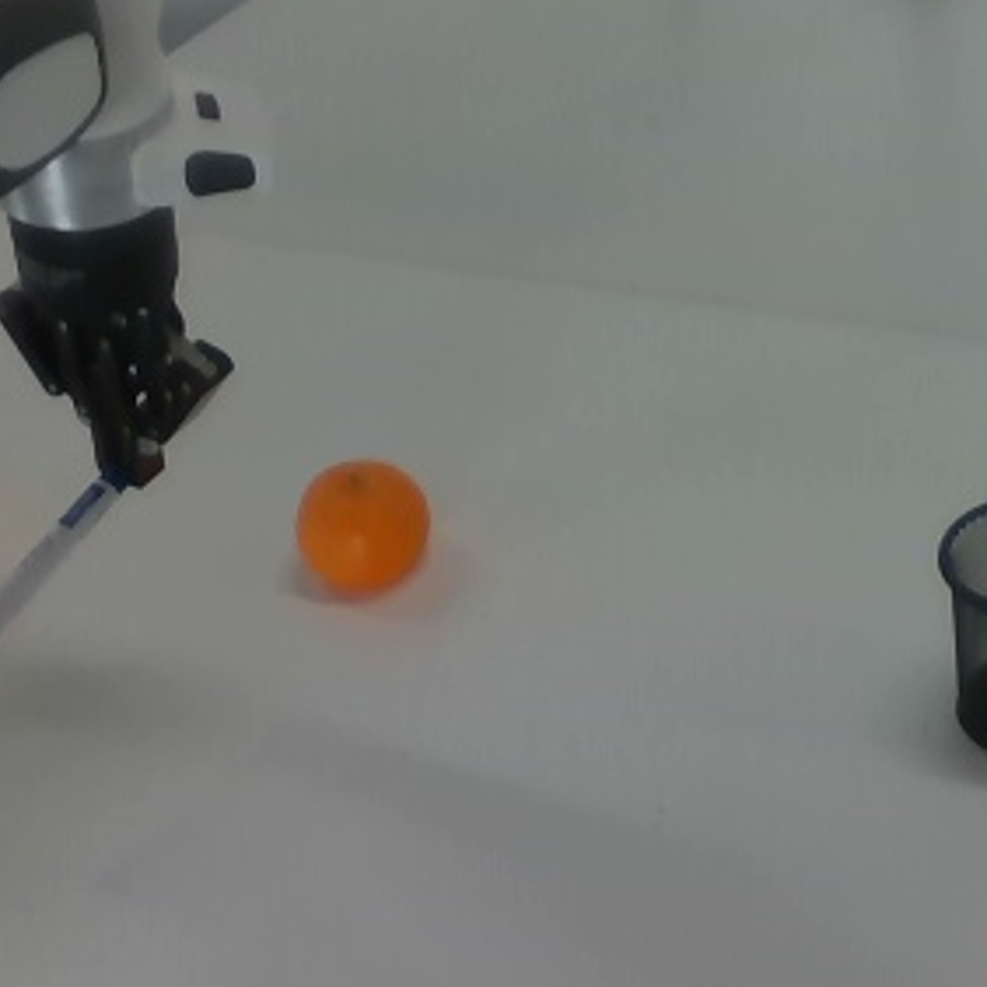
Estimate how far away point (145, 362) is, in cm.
102.9
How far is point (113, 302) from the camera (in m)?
0.99
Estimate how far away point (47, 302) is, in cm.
99.4
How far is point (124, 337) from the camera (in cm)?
102.3
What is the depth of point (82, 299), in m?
0.99
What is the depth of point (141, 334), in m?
1.01
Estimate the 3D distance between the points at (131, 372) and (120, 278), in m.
0.07
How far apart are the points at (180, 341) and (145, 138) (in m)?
0.12
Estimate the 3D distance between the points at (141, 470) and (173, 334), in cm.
9.9
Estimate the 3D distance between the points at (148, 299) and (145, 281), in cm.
1.0
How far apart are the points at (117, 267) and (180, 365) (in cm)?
6.6
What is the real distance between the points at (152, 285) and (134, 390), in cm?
7.0
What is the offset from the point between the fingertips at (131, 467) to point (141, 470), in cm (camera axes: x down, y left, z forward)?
0.1, -0.9, -1.6
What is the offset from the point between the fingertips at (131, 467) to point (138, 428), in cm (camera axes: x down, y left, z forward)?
-2.1, -1.4, -4.4
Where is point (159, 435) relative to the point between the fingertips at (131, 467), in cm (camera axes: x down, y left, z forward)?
-1.7, -2.6, -5.2
